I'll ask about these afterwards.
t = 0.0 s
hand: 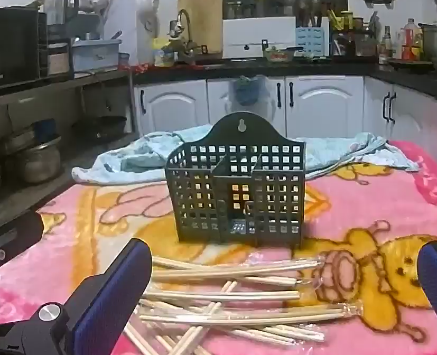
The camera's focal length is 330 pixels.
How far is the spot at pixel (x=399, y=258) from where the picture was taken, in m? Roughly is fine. 0.34 m from the camera.
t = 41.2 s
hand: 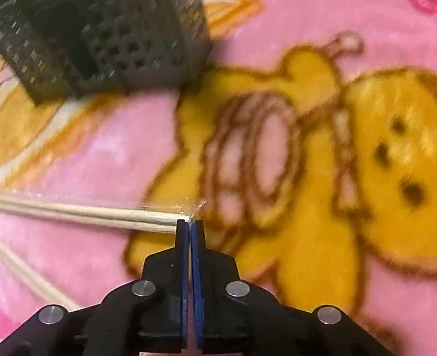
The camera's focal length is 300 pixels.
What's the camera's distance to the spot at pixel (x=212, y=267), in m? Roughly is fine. Close to 0.10 m.
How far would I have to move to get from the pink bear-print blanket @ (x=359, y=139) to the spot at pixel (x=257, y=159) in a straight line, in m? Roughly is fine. Close to 0.06 m.
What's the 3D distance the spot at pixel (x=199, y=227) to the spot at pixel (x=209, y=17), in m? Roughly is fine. Around 0.22 m, point to point.
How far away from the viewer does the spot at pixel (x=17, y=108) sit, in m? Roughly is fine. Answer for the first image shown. It's 1.31 m away.
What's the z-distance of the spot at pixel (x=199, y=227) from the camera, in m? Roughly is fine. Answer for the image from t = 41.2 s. 0.12 m.
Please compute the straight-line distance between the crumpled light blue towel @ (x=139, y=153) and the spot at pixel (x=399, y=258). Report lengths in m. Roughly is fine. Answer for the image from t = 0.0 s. It's about 0.62 m.
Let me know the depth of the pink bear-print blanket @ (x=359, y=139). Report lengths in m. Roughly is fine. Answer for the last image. Somewhere near 0.15 m.
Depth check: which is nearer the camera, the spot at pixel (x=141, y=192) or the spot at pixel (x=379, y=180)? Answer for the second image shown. That's the spot at pixel (x=379, y=180).
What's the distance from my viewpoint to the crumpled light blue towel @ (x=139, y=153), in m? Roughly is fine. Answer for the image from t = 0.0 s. 0.78 m.
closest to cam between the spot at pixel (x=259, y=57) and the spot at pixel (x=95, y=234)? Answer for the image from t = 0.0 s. Closer: the spot at pixel (x=95, y=234)
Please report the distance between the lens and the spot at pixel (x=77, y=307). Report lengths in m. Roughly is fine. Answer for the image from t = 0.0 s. Estimated at 0.08 m.
